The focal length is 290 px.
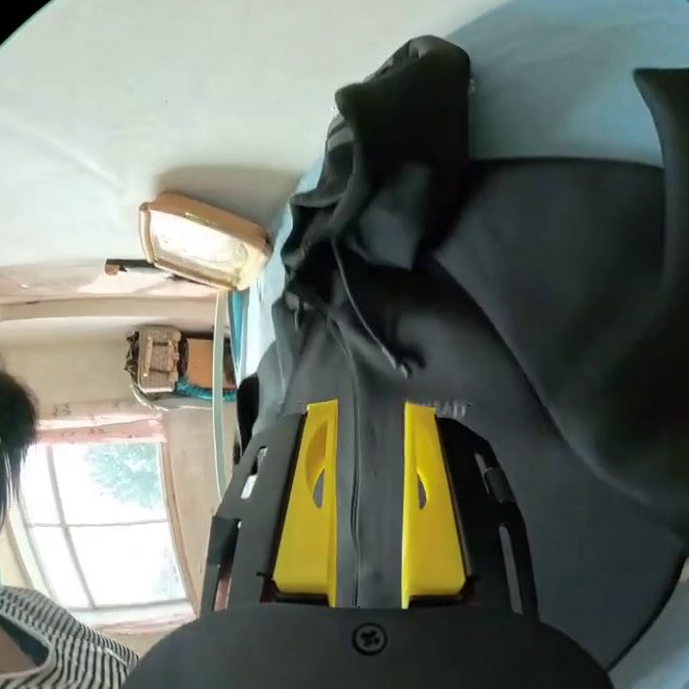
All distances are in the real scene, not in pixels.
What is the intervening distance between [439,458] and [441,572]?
1.47 inches

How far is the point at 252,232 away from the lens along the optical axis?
0.62 meters

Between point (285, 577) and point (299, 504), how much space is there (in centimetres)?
2.1

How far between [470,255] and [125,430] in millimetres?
2693

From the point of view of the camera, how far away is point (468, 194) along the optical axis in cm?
16.2

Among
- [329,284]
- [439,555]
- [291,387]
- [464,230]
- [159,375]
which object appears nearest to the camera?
[439,555]

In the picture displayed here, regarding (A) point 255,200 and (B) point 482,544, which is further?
(A) point 255,200

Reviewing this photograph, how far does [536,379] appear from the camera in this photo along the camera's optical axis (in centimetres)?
12.3

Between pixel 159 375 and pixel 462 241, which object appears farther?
pixel 159 375

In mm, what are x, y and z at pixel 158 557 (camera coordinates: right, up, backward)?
(-1894, -1898, -2043)

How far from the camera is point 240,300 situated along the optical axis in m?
0.87

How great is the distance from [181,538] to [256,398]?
2430mm

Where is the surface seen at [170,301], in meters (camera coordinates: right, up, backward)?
(-0.991, 0.283, -1.570)

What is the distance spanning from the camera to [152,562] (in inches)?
79.08

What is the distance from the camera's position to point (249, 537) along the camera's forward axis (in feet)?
0.20

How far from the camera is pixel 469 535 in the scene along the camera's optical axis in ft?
0.19

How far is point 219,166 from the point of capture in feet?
1.58

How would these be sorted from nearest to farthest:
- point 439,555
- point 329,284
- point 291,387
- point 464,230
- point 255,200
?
1. point 439,555
2. point 464,230
3. point 329,284
4. point 291,387
5. point 255,200

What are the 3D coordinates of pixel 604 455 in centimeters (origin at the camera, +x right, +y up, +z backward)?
(10.8, -4.0, -8.6)

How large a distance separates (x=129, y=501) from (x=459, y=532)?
10.179 feet

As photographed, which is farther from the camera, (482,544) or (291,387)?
(291,387)

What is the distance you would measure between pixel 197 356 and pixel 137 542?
1.98m

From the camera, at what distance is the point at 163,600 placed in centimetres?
194.5
